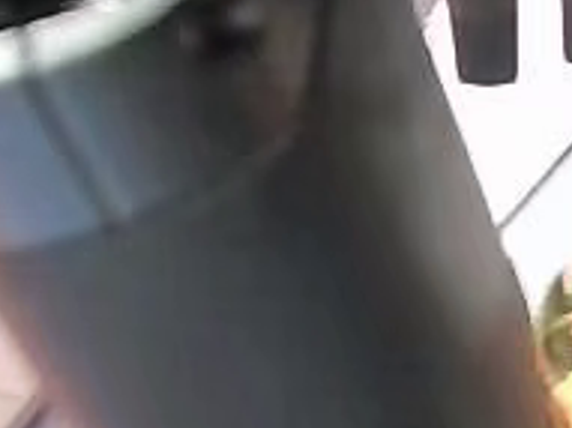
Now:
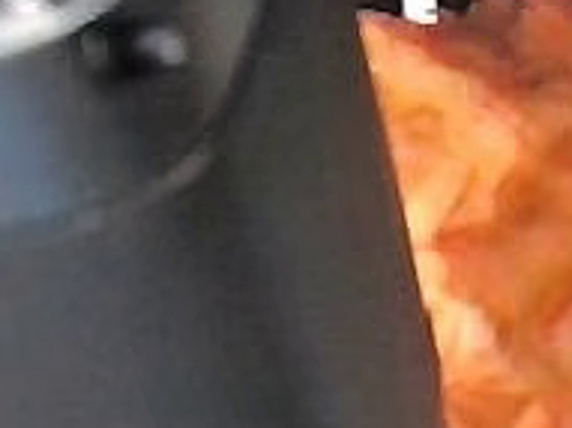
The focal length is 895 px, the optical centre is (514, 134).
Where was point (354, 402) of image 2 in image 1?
on the gripper
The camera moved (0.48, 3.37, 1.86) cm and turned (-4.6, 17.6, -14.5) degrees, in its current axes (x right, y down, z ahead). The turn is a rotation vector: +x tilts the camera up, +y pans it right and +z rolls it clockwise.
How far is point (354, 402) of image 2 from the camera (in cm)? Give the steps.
In image 1: it moves with the camera, so can't triangulate
Estimated depth ≈ 5.8 cm
